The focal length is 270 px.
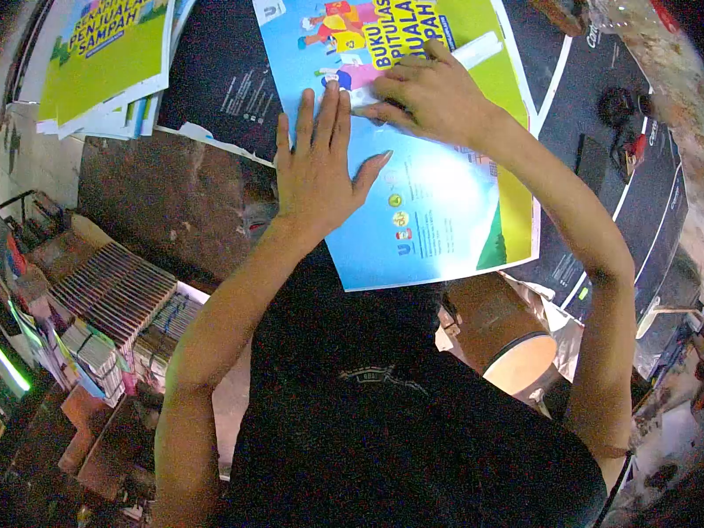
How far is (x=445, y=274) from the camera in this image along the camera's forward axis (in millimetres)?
377

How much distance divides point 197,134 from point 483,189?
37.4cm

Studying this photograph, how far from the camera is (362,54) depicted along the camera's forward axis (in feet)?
0.782

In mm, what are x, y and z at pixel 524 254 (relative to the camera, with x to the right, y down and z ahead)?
(270, -15, 360)

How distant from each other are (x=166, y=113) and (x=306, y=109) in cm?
19.6

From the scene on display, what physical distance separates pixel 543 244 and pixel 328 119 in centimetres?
37.0

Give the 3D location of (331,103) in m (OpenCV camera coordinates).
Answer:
(-0.021, -0.176, 0.258)

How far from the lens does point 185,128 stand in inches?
10.42

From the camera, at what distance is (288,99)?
0.851ft

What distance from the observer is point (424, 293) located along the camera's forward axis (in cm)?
42.8

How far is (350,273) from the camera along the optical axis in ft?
1.265

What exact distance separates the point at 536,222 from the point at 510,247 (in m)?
0.059

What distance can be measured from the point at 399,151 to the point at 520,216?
0.200m

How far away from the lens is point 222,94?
0.825ft

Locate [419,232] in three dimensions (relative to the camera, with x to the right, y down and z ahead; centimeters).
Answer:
(8.8, -4.1, 34.2)

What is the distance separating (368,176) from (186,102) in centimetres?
25.8

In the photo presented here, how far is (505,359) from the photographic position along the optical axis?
838 mm

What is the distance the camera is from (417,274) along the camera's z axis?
380 millimetres
